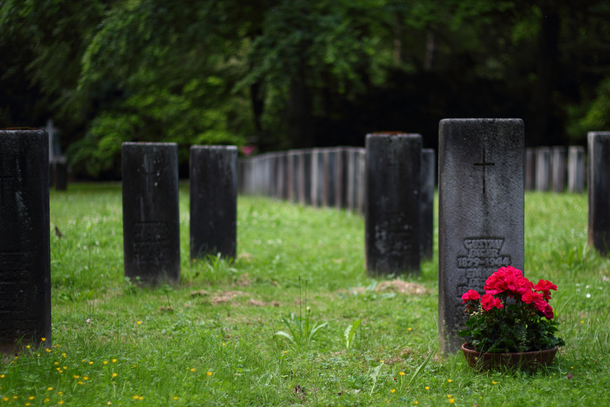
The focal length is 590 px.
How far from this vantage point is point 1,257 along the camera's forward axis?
4137mm

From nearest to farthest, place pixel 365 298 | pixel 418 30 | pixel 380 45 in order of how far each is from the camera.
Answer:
pixel 365 298, pixel 418 30, pixel 380 45

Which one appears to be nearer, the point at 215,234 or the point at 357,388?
the point at 357,388

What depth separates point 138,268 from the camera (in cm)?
653

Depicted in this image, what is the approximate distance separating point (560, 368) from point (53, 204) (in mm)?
10565

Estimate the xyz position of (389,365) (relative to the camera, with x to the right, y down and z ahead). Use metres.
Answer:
(0.61, 1.17, 4.24)

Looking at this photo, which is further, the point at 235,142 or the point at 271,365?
the point at 235,142

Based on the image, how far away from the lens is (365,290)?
652 cm

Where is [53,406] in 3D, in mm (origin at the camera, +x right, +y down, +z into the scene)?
(-1399, 1126, 3264)

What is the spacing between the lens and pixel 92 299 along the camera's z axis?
5.95 metres

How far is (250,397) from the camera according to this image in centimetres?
354

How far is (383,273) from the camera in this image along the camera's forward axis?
23.8 ft

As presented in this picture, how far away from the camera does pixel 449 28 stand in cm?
2822

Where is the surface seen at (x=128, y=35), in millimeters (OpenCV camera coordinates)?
(-4321, -4105, 14359)

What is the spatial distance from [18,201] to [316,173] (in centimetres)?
1138

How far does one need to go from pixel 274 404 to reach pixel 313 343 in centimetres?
117

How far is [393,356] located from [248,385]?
1257 mm

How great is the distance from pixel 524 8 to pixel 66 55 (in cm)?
1876

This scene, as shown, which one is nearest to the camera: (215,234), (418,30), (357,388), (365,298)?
(357,388)

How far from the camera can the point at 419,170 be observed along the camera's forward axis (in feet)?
23.4

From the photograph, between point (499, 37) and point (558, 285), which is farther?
point (499, 37)

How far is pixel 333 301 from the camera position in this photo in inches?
243

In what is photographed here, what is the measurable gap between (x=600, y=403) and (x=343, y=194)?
10407mm
